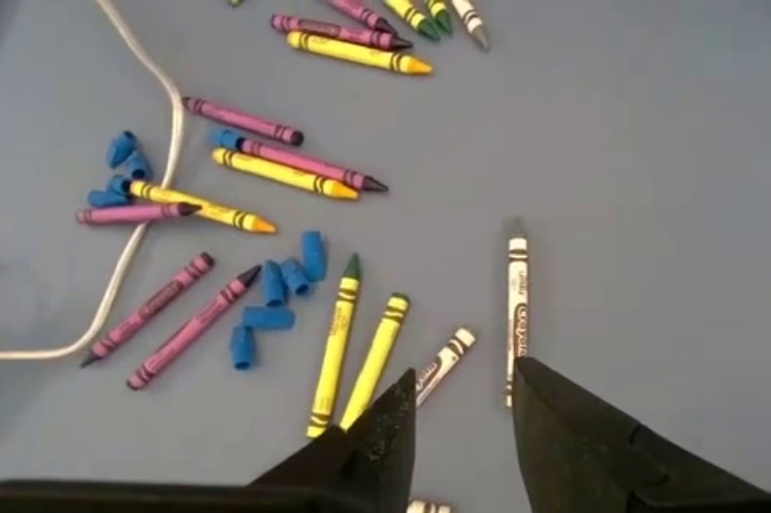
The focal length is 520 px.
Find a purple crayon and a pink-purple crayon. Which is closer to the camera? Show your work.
Purple crayon: at (200, 106), depth ≈ 30.6 cm
Pink-purple crayon: at (186, 334), depth ≈ 26.7 cm
Comparison: 26.7 < 30.6
Closer: pink-purple crayon
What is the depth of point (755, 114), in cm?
24.1
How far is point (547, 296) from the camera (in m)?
0.24
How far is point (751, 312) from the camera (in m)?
0.22
